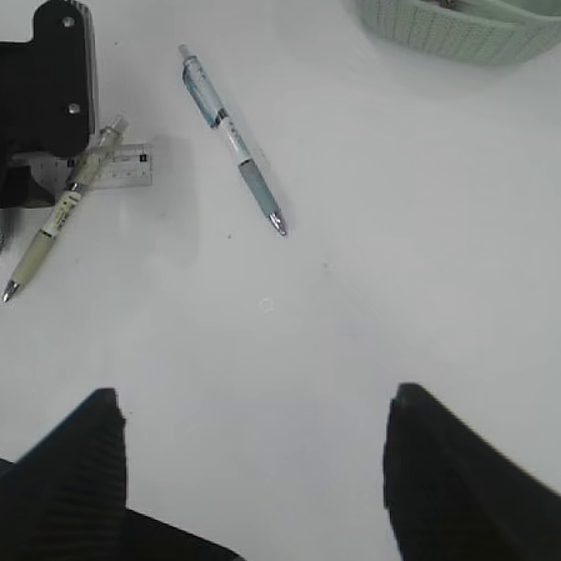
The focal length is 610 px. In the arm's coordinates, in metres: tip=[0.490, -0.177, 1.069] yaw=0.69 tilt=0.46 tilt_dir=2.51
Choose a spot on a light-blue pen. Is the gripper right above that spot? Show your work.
Light-blue pen: at (195, 79)
Spot straight below the gripper: (294, 322)
Gap right in the picture ~ -0.067 m
Gap up in the picture ~ 0.165 m
Picture right, in the arm's axes = (cos(yaw), sin(yaw)) = (cos(0.69), sin(0.69)) = (0.771, 0.637)
Picture up, in the arm's axes = (-sin(yaw), cos(yaw)) = (-0.637, 0.771)
Move = gap right * picture right + gap up * picture up = -0.067 * (0.771, 0.637) + 0.165 * (-0.637, 0.771) = (-0.157, 0.085) m
Target = tip + move = (0.490, -0.177) + (-0.157, 0.085) = (0.333, -0.092) m
Length of the move = sqrt((-0.157)**2 + 0.085**2) = 0.179 m
Lined up (within 0.02 m)? 0.179 >= 0.02, so no
